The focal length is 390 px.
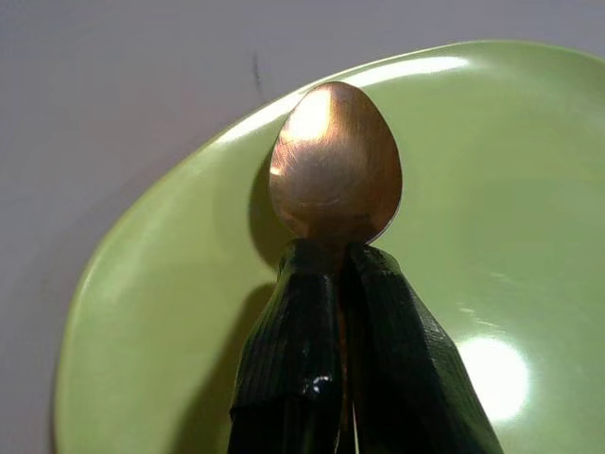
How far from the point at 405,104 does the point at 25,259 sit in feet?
0.466

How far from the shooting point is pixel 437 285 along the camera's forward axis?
0.391 feet

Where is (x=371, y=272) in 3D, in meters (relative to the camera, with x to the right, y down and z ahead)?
(0.014, 0.010, 0.080)

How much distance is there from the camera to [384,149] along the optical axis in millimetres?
118

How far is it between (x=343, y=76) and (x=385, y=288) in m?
0.098

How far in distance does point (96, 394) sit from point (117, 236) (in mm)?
46

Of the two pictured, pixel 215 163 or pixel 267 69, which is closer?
pixel 215 163

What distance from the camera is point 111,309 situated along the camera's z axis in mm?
110

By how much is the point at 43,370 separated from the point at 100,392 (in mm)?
18

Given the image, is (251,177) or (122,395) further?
(251,177)

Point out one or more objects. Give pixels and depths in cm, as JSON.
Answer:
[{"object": "copper spoon", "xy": [336, 163], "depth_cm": 11.7}]

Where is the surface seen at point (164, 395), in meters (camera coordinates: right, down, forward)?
(-0.037, 0.045, 0.100)

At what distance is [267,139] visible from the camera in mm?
129

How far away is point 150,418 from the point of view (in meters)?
0.098

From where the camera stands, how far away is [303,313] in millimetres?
66

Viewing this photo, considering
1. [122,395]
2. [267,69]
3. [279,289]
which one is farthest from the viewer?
[267,69]

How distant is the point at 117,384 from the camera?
10.1cm

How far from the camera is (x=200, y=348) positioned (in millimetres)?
106
